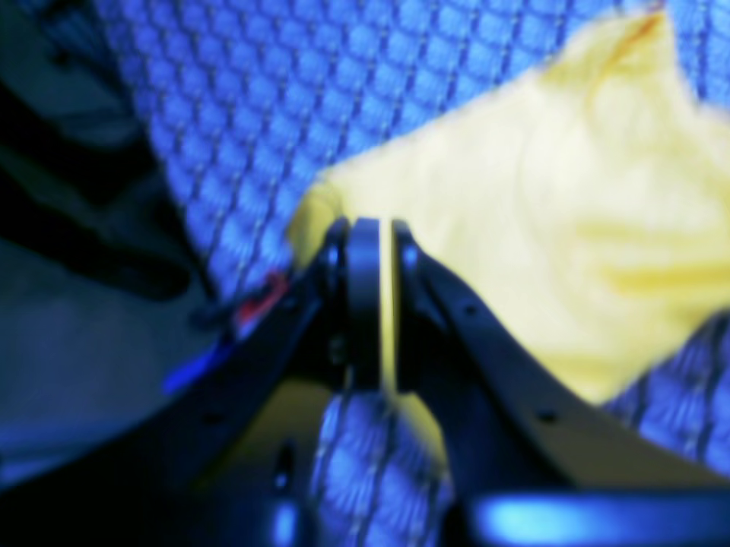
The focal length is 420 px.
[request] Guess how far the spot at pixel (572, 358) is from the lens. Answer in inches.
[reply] 7.5 in
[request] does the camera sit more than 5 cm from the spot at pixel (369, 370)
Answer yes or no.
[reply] yes
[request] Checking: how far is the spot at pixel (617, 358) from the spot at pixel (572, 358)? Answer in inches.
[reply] 1.0 in
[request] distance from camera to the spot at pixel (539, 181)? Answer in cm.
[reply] 21.7 cm
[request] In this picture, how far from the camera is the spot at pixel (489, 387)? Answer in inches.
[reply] 2.5 in
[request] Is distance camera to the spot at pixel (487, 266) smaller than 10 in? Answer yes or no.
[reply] yes
